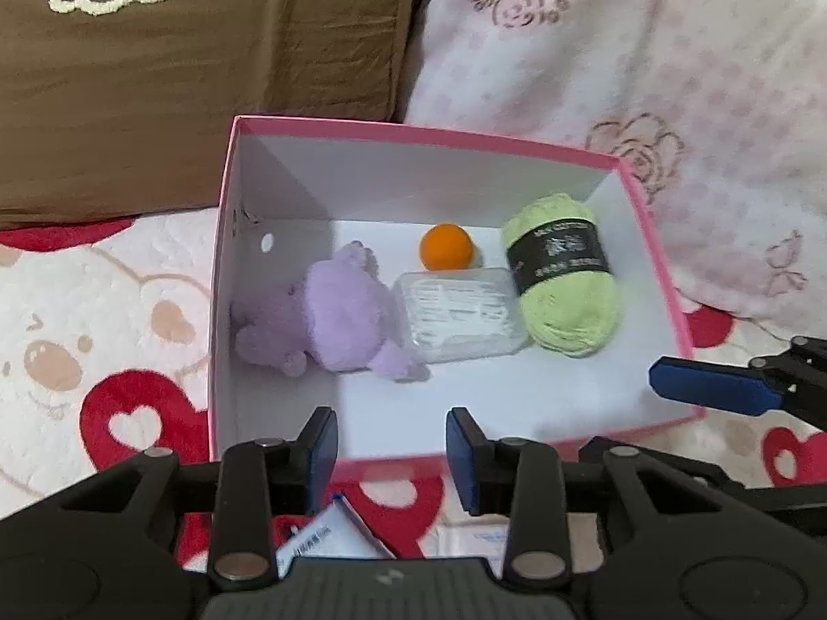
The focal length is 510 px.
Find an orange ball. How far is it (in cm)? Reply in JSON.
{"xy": [446, 248], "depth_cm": 36.2}
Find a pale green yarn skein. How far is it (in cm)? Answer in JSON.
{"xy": [567, 297], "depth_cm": 33.3}
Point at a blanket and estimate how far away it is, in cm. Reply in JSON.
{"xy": [685, 60], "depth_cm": 30.5}
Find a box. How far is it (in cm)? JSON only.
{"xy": [434, 138], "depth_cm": 31.6}
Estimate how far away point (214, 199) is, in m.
0.36
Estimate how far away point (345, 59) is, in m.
0.31
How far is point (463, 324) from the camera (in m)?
0.35
